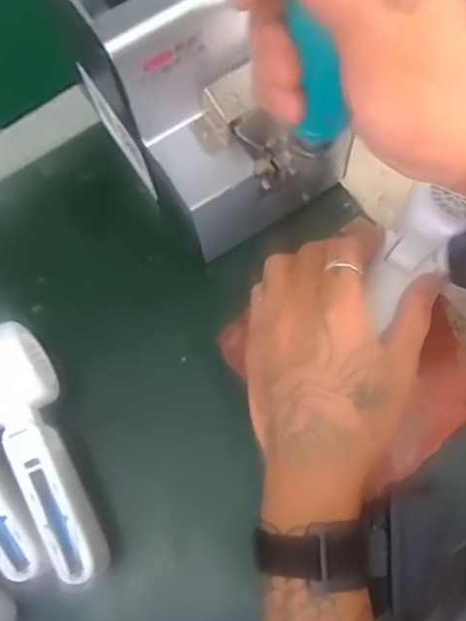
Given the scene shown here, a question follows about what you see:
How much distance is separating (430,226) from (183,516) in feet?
0.81

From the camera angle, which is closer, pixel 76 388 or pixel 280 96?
pixel 280 96

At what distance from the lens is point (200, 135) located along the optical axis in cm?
36.3

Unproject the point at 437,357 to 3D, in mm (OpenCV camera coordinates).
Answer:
(129, 32, 347)

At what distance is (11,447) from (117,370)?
88 mm

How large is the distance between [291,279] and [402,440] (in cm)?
11.9

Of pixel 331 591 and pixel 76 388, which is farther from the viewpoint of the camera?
pixel 76 388

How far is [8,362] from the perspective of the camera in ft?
1.18

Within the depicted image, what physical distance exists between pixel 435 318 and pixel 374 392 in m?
0.10

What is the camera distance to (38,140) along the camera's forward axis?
466 millimetres

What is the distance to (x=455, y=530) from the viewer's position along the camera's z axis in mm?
338

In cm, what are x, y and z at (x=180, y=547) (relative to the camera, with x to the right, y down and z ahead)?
(-3.5, 16.1, 36.5)

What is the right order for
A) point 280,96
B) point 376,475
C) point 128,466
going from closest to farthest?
point 280,96 < point 376,475 < point 128,466

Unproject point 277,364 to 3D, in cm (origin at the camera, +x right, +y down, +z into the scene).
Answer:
(2.5, 3.1, 30.5)

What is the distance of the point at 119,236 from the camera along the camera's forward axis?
43.8cm

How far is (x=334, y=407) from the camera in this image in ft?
0.94

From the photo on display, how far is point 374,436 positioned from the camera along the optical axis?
0.29m

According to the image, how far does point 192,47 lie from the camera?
33.3 centimetres

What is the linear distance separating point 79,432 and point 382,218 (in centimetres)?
26.3

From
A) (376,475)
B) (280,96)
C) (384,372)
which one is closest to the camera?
(280,96)

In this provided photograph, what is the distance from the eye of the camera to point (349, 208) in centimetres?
42.6

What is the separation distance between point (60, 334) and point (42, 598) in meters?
0.18
